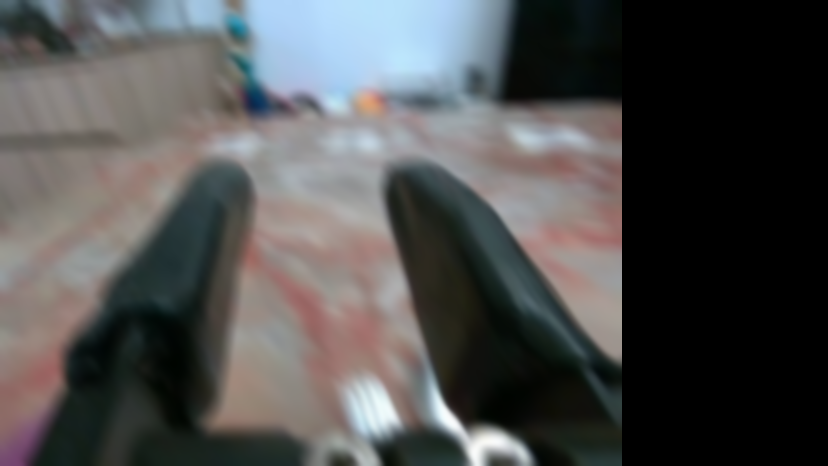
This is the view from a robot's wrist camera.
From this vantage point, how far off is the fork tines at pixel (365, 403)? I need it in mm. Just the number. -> 233
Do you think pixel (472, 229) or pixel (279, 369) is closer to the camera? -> pixel (472, 229)
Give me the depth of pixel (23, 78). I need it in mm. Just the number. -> 885
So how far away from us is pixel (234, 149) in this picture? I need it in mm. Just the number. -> 709
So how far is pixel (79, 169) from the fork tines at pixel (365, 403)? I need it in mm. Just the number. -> 1007
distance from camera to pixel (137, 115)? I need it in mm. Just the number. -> 945
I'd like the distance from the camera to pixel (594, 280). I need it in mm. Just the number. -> 309
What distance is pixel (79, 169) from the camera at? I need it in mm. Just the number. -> 990
